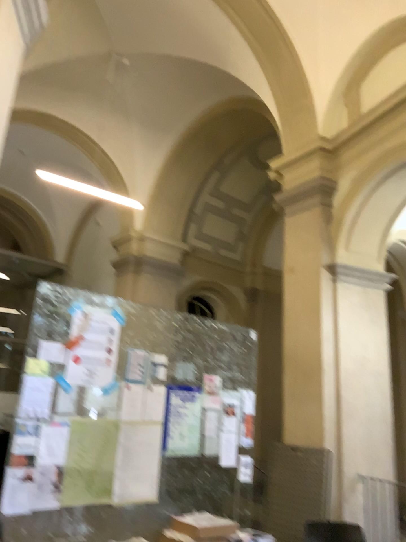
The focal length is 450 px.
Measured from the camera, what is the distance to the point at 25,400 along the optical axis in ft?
10.8

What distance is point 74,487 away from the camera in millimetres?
3396

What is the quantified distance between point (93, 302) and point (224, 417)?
1774mm

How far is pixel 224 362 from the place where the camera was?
15.2 feet

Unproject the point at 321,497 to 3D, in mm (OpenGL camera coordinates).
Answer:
(889, -1723, -3428)

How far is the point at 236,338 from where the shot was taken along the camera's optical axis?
4812 millimetres

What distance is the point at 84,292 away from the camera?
3.84 metres

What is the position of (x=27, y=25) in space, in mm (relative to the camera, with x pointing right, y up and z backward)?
(-1351, 1868, -3471)

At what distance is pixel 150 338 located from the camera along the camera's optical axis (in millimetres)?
4109

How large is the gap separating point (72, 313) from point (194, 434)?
1.65 m

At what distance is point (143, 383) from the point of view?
398 centimetres

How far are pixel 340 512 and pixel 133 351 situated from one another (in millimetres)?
2040

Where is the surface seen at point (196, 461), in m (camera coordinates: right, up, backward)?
(-0.07, -1.77, -4.19)

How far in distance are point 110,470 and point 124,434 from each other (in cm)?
29

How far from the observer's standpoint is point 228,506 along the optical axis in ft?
13.6

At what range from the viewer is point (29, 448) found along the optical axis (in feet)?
10.6
